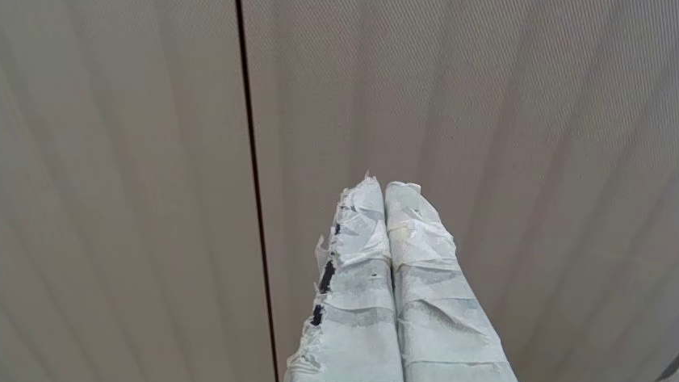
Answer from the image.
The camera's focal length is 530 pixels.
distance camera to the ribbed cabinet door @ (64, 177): 31.1 cm
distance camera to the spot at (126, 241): 34.9 cm
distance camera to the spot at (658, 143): 33.6 cm
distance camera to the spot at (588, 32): 28.2 cm
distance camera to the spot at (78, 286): 37.3 cm
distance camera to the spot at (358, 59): 28.0 cm
